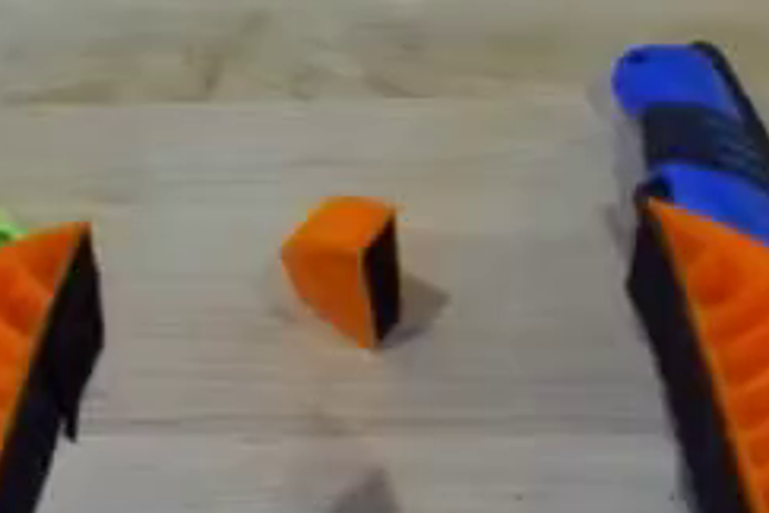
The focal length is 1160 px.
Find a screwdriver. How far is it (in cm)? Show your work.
Location: (700, 134)
Endpoints: (629, 197), (765, 129)
Apparent size = √((765 - 629)² + (197 - 129)²) = 152 px
Actual size ≈ 5.5 cm
Depth = focal length · actual size / apparent size = 1160 · 5.5 / 152 = 42.0 cm
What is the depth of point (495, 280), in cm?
43.2
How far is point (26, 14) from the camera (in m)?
0.51
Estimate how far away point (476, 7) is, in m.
0.49
